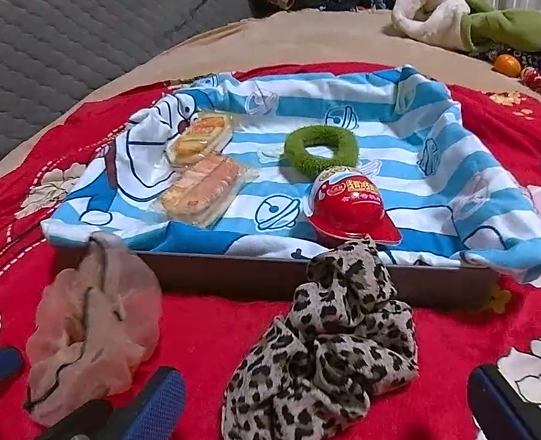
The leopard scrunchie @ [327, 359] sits 127mm from the camera.
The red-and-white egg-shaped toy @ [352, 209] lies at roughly 190mm from the camera.
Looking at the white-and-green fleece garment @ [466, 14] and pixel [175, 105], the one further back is the white-and-green fleece garment @ [466, 14].
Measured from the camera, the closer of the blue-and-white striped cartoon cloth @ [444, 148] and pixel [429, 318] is pixel [429, 318].
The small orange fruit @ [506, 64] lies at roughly 588mm from the camera.
